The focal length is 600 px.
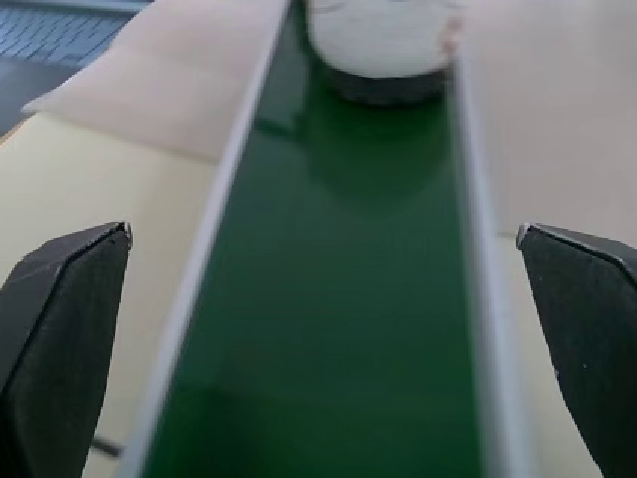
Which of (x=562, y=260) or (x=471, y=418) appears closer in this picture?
(x=562, y=260)

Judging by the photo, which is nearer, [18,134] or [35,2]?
[18,134]

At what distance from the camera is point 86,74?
1.216 feet

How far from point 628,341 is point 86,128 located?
1.028 feet

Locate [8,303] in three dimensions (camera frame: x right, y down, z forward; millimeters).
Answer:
(-38, 8, 70)

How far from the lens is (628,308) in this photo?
0.077 metres

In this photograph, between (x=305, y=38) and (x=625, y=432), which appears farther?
(x=305, y=38)

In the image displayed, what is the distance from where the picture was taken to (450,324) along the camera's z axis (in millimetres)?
153

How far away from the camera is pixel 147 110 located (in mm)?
341

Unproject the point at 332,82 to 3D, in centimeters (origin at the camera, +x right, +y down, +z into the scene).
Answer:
(0.5, -6.3, 23.4)

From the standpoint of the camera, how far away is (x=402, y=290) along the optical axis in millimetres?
162

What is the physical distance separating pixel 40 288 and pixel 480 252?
12.8cm

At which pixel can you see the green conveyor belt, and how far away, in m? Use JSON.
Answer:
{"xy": [353, 306], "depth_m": 0.158}

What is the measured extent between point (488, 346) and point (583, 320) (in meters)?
0.063

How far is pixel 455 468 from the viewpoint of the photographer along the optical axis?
128mm

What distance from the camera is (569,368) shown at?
9.1 cm

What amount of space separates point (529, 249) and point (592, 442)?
3.2cm

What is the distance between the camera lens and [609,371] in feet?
0.266
